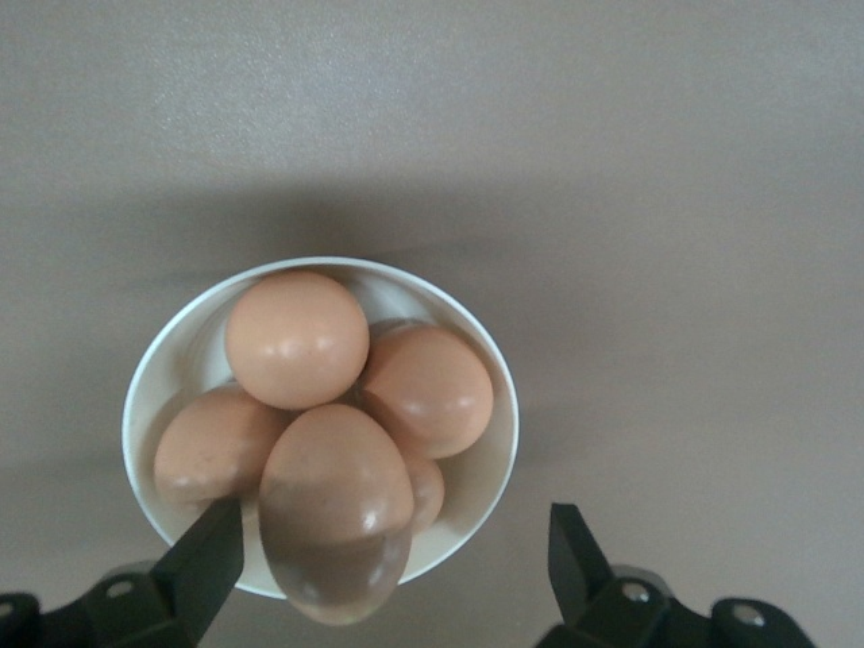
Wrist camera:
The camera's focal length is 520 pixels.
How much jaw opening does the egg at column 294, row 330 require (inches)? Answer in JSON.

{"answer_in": 1.6}

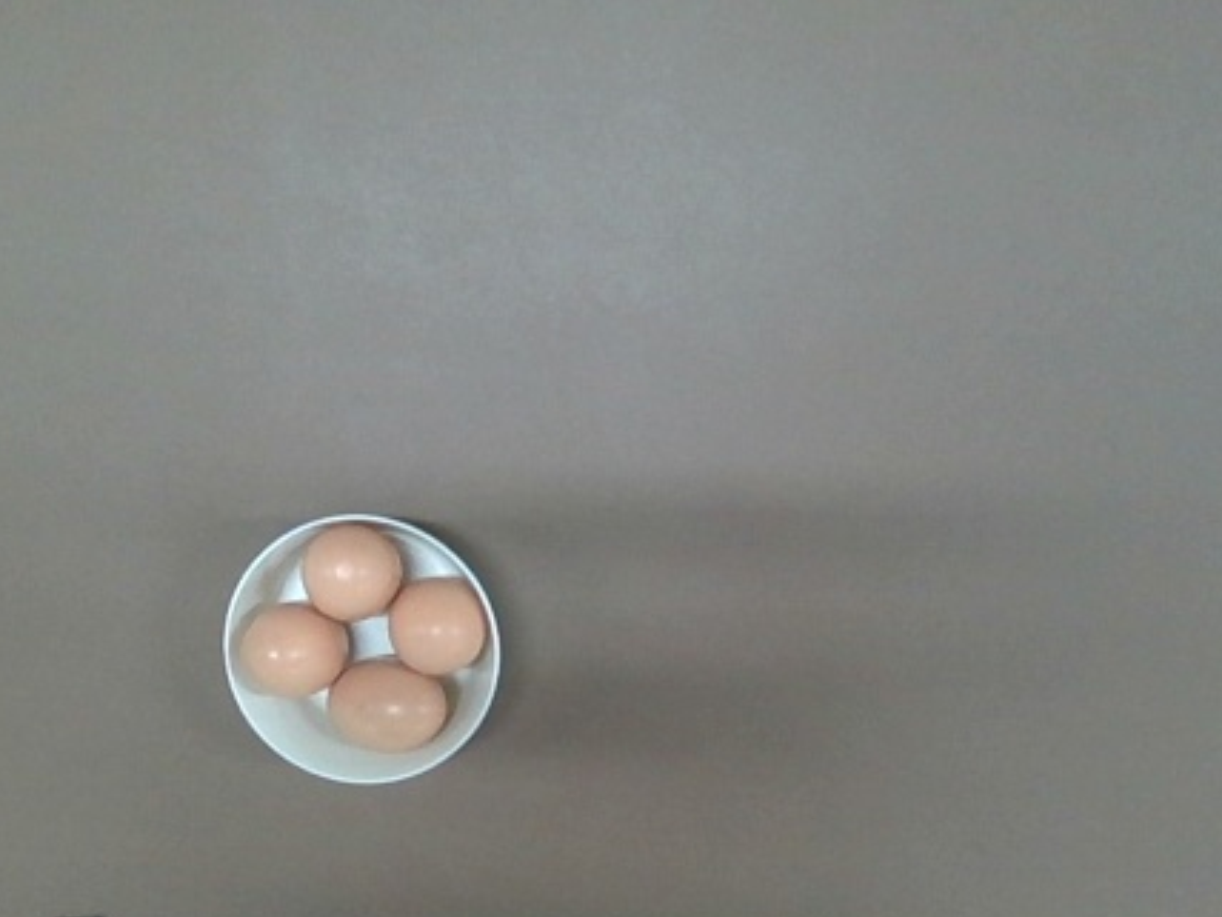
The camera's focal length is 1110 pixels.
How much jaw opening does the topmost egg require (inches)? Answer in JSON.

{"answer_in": 1.6}

